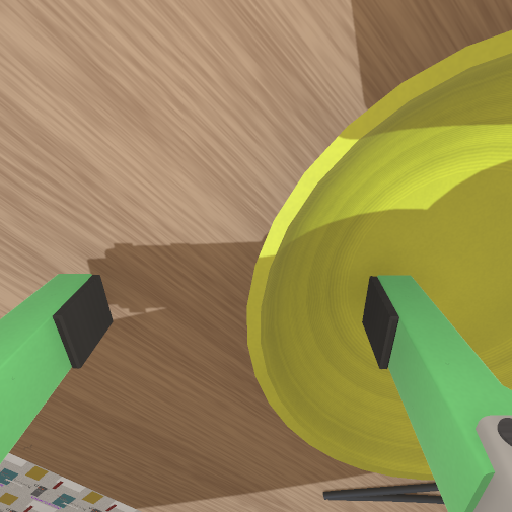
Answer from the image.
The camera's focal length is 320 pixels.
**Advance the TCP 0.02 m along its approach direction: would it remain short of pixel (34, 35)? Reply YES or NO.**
NO

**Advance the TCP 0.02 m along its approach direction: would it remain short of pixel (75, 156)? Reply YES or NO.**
NO

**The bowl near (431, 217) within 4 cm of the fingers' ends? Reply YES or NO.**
NO

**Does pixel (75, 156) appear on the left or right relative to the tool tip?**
Hmm, left.

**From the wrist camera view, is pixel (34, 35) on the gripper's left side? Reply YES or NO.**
YES

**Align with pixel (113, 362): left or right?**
The answer is left.

